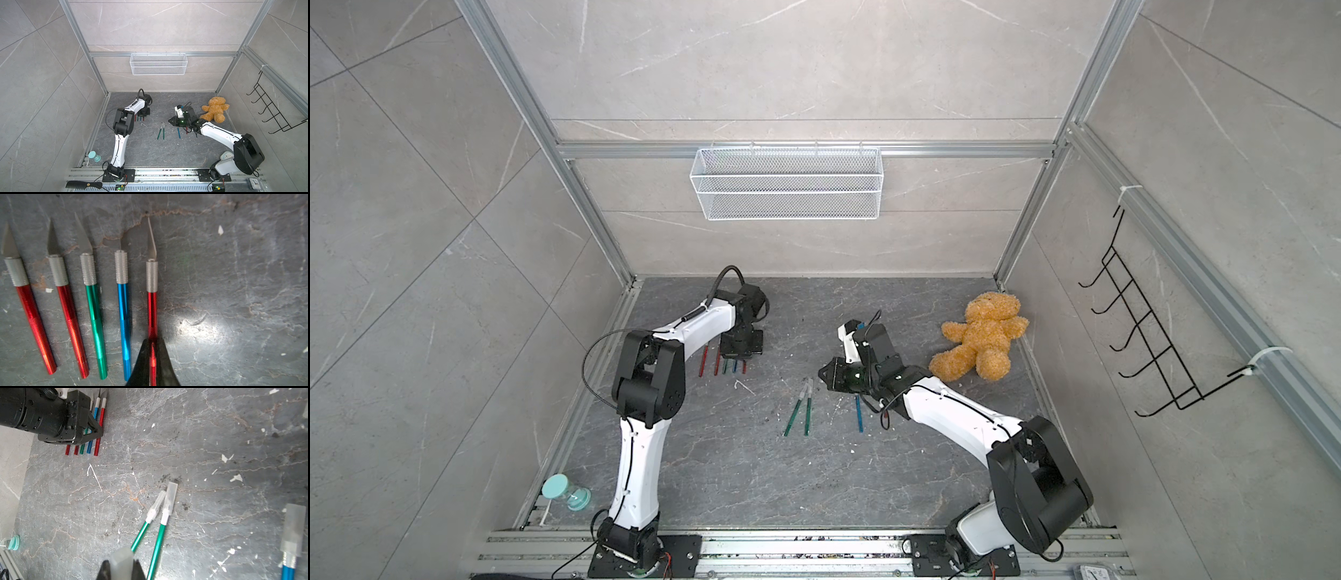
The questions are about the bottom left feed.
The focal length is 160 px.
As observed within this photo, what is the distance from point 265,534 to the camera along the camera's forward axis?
0.590 feet

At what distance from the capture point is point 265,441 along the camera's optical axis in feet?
0.618

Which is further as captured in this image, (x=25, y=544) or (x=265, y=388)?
(x=25, y=544)

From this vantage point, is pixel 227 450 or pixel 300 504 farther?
pixel 227 450

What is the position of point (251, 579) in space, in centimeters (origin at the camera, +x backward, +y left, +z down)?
(-18.1, -9.1, 8.6)

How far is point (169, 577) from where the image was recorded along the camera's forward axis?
0.215m

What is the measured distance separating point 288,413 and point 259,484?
0.229 ft

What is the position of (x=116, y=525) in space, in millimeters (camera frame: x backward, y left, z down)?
(-264, 65, 65)

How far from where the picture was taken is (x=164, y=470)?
0.774 feet

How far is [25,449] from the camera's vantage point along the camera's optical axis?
53.1 cm

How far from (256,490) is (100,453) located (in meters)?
0.246

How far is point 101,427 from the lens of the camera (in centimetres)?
29.8

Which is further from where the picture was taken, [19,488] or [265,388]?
[19,488]

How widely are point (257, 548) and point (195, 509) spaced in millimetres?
65

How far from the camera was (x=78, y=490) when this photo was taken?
1.066 feet

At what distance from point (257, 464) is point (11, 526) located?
2.505ft

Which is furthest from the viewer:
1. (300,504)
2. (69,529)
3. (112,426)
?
(69,529)

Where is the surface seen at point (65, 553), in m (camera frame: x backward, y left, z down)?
(-0.321, 0.193, 0.141)

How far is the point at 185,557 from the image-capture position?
0.210 m

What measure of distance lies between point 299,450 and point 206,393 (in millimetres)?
113

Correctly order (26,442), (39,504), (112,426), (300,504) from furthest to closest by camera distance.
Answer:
(26,442)
(39,504)
(112,426)
(300,504)

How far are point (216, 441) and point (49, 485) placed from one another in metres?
0.396

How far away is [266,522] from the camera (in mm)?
181
